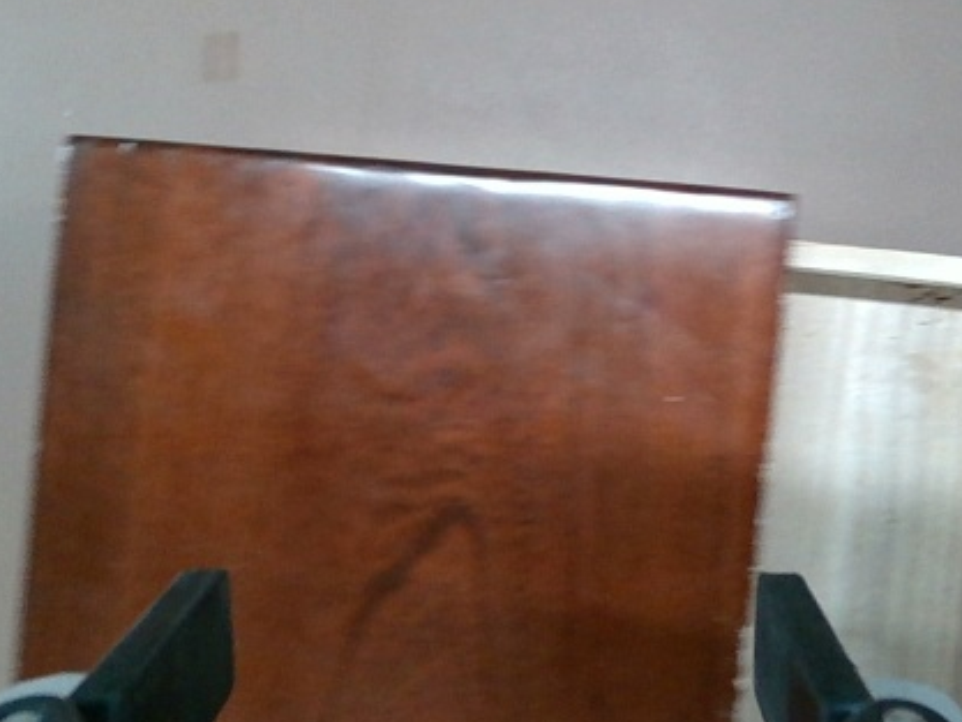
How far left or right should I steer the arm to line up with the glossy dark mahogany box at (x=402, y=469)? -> Left by 3.9 centimetres
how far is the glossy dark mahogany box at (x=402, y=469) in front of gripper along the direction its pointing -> 13.9 centimetres
